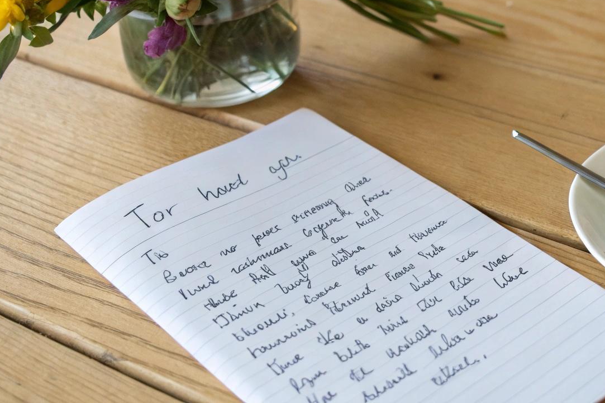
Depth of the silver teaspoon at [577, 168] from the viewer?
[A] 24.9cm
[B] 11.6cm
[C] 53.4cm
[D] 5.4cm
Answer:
C
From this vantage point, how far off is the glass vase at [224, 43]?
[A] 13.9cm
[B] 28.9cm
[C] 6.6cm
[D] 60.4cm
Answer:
D
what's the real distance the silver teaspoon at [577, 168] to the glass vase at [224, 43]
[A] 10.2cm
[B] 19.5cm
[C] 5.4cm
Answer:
B
